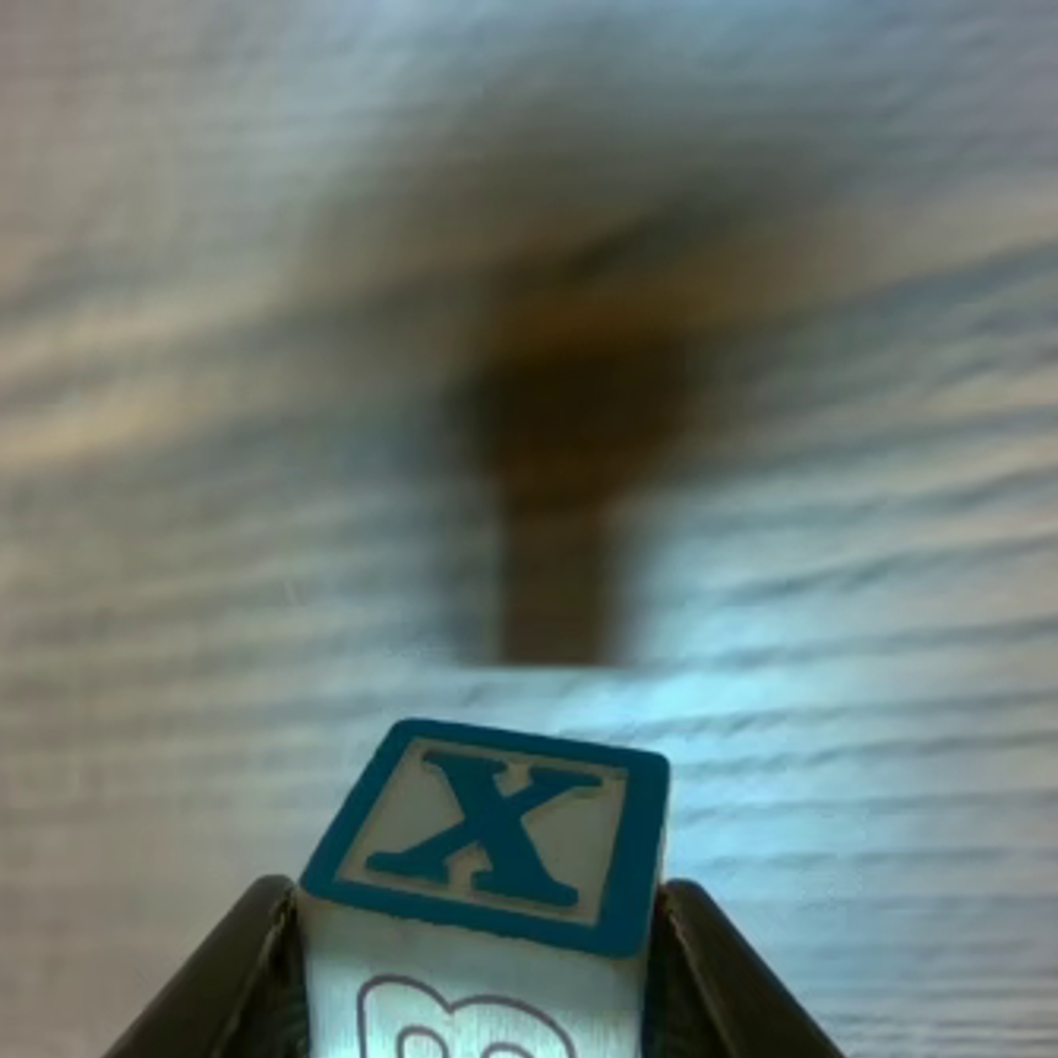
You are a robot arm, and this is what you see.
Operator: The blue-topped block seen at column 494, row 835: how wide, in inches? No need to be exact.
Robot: 1 inch
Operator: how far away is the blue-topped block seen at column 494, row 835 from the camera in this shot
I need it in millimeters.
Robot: 87 millimeters
